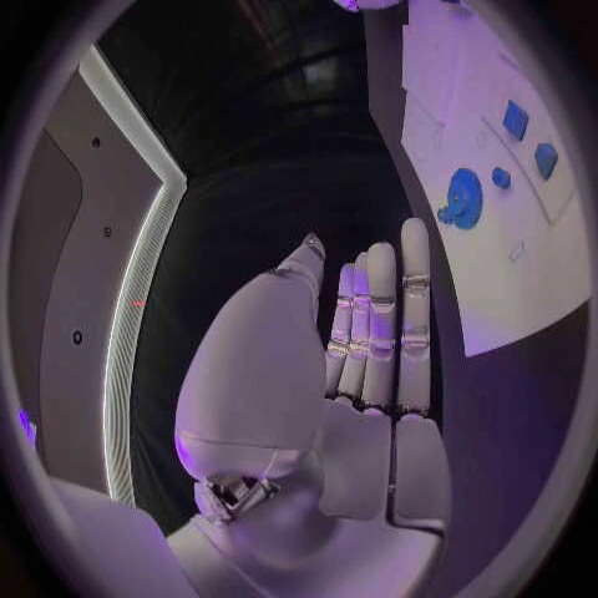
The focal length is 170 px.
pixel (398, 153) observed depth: 0.302 metres.
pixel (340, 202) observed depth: 0.665 metres.
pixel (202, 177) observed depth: 1.242 metres.
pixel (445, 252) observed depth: 0.192 metres.
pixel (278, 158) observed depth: 0.897 metres.
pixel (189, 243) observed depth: 0.990 metres.
